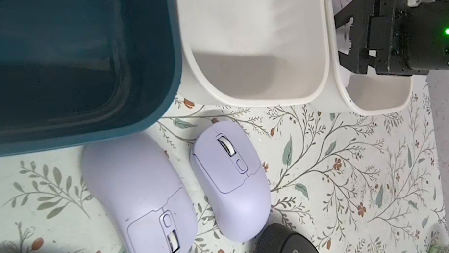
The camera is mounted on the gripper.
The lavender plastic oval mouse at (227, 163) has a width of 2.2 inches.
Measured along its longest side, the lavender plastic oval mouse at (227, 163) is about 4.1 inches.
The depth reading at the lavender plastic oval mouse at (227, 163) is 11.3 inches.
